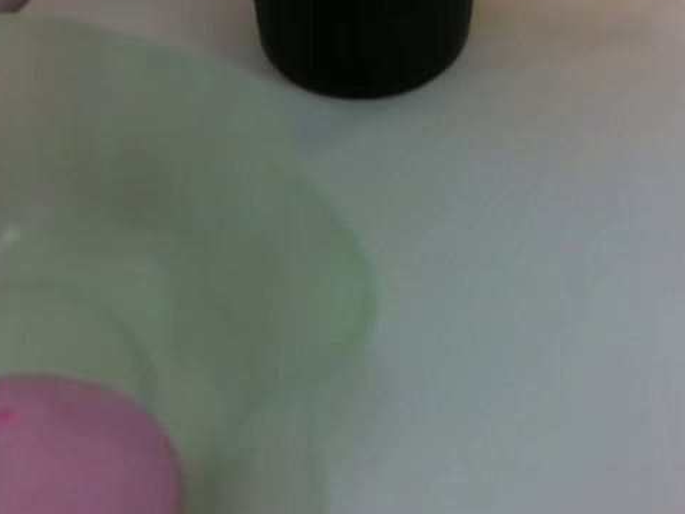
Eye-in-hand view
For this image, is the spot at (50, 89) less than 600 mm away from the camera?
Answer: yes
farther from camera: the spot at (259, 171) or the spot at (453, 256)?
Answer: the spot at (453, 256)
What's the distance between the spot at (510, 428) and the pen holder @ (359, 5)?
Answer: around 141 mm
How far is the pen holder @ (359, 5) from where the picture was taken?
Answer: around 283 mm
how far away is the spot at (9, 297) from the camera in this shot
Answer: around 277 mm
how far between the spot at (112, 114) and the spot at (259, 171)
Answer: around 54 mm
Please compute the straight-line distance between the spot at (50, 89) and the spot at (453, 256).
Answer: around 134 mm
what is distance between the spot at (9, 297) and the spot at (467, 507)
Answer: around 156 mm
